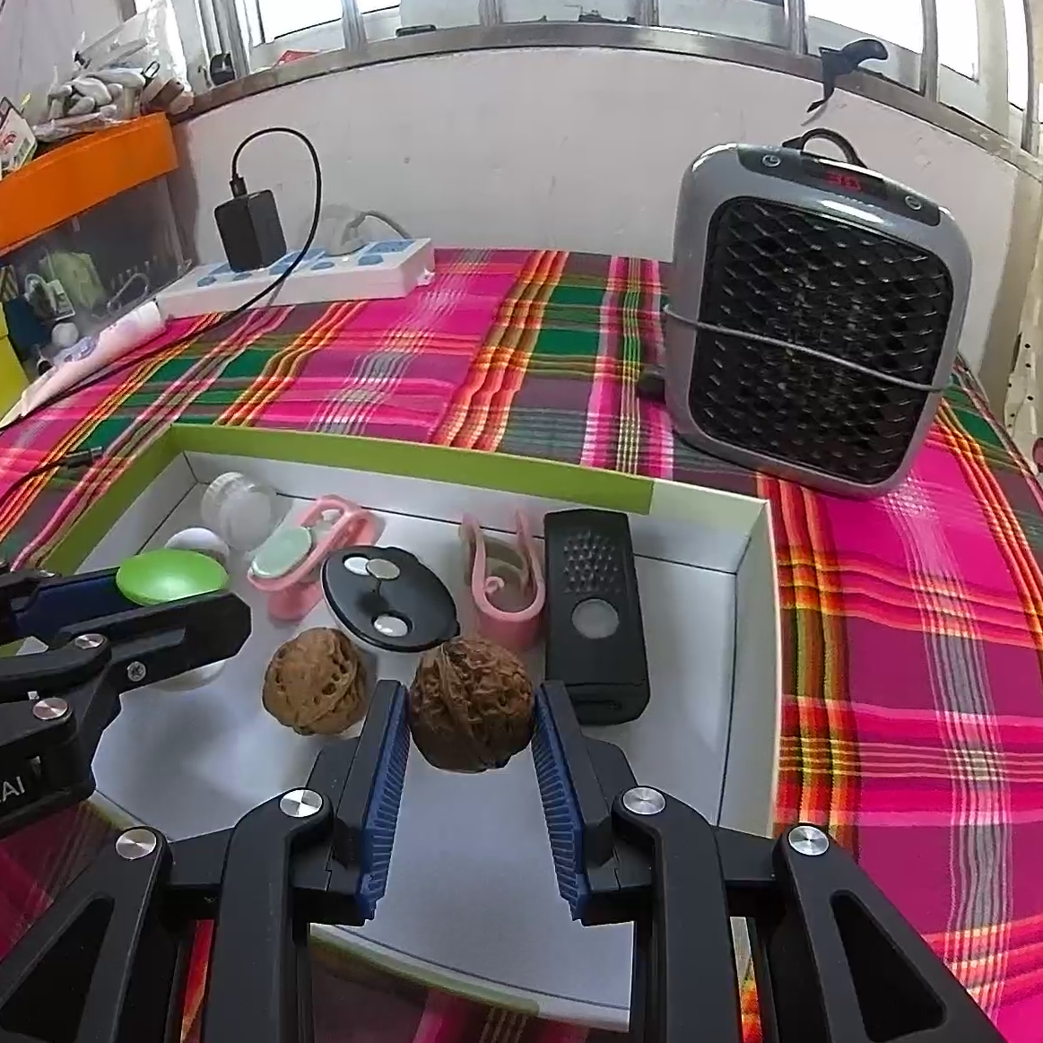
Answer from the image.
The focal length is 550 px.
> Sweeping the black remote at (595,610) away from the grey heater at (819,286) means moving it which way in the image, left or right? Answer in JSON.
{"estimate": "left"}
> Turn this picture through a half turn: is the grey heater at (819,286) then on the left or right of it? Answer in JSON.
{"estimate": "left"}
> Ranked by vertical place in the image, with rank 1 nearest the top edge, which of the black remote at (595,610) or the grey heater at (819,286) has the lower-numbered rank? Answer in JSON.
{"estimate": "the grey heater"}
